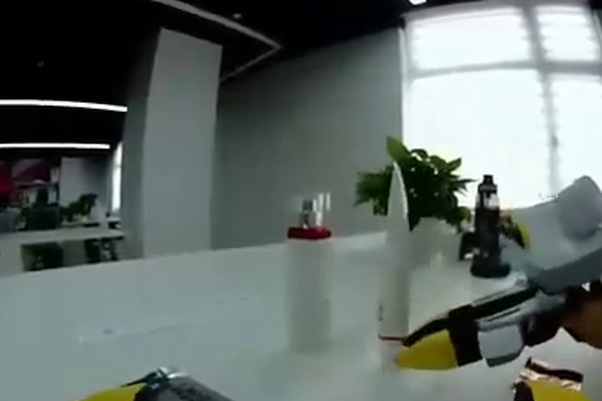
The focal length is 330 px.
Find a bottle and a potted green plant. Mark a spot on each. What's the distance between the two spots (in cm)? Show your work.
Bottle: at (308, 237), depth ≈ 32.2 cm
Potted green plant: at (431, 179), depth ≈ 89.9 cm
Difference in the image plane ≈ 36.6 cm
Depth difference = 89.9 − 32.2 = 57.7 cm
Distance = √(difference in the image plane² + depth difference²) = √(36.6² + 57.7²) = 68.3 cm
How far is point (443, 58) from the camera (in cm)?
211.8
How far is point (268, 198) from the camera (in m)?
3.25
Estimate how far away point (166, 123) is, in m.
2.36
